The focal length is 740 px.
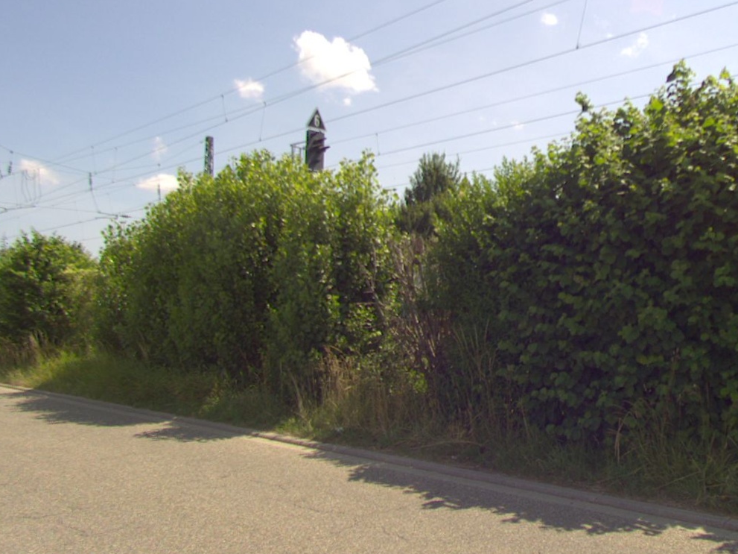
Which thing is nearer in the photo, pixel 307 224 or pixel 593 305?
pixel 593 305

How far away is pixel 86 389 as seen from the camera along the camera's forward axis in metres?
13.6

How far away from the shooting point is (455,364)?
8.35 m

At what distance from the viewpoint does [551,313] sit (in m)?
6.80

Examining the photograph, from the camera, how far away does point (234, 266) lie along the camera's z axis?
11.2m

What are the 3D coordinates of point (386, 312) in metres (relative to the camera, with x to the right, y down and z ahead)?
(0.23, 0.42, 9.14)

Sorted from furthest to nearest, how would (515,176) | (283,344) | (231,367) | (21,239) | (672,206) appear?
(21,239) → (231,367) → (283,344) → (515,176) → (672,206)

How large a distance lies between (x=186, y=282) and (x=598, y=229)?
730cm

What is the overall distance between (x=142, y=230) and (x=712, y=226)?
10212mm

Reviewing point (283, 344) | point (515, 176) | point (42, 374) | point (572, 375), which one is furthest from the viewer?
point (42, 374)

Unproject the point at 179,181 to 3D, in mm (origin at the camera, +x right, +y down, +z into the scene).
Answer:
(-3151, -1579, 13347)

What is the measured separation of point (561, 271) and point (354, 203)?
3.79 m

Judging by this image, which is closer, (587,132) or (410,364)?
(587,132)

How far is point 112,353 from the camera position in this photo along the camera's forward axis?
14470 millimetres

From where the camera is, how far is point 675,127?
6451 mm

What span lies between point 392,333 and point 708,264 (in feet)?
15.7

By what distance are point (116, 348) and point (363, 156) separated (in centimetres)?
682

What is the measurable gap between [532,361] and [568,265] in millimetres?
1017

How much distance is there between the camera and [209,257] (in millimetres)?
11412

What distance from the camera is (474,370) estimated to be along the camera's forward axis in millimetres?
7897

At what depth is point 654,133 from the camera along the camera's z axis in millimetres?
6661

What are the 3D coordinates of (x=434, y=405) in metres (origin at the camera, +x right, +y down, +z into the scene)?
(0.79, 1.50, 8.85)

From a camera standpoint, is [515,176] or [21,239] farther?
[21,239]
